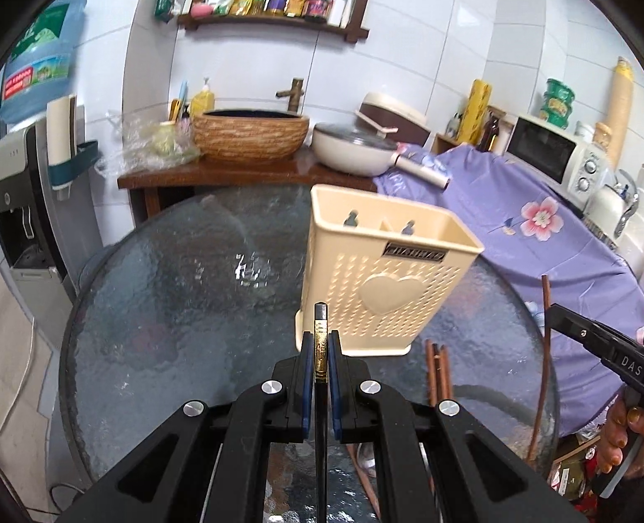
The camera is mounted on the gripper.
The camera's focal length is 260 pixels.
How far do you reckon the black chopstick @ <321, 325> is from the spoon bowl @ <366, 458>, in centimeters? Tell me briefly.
Around 15.3 centimeters.
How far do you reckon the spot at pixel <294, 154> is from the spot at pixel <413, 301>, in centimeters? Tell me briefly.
Around 78.6 centimeters.
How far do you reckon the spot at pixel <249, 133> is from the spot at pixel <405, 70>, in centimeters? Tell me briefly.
Around 83.6 centimeters.
